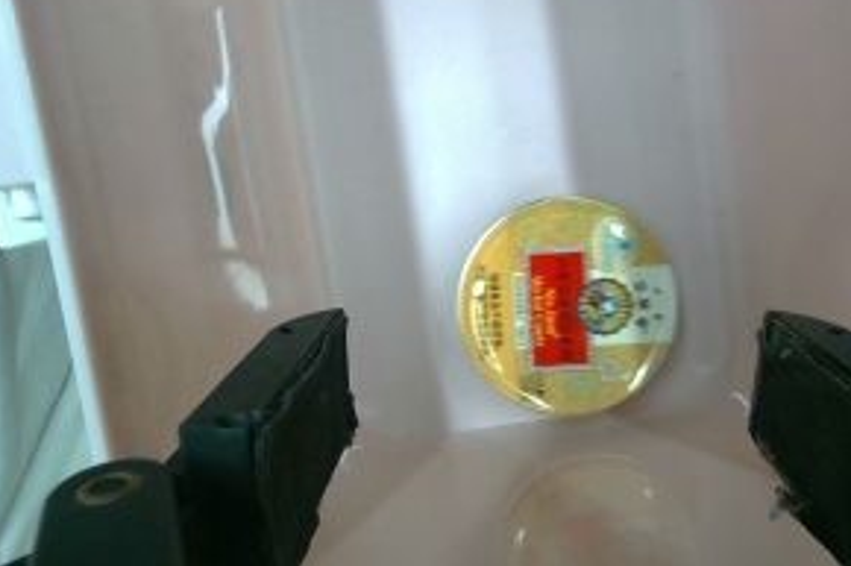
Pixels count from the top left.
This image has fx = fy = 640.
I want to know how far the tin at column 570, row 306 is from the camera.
20.3 cm
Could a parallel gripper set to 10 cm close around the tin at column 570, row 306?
yes
